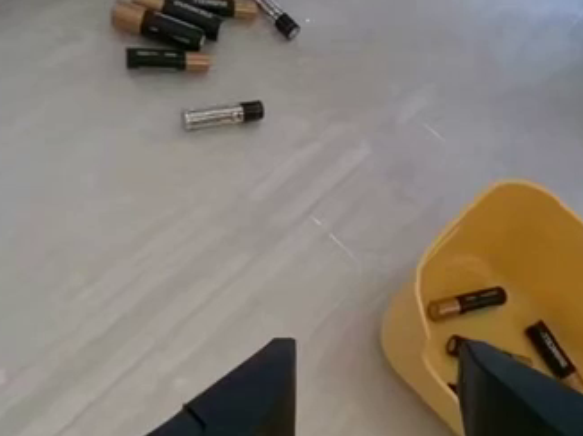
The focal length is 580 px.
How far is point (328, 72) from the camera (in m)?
0.343
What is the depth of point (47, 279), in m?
0.244
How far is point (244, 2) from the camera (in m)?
0.338
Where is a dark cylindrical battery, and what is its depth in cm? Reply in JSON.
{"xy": [136, 20], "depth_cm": 30.4}
